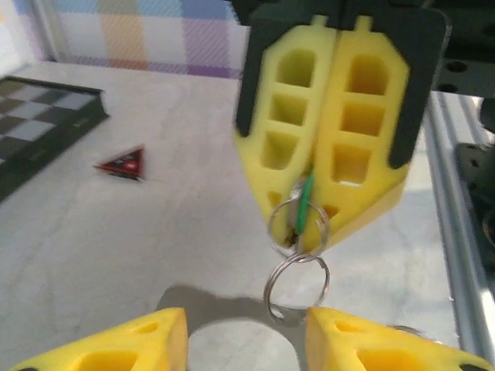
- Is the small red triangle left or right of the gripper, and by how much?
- Roughly 5.3 inches left for the small red triangle.
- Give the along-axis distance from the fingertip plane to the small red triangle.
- 13.5 inches forward.
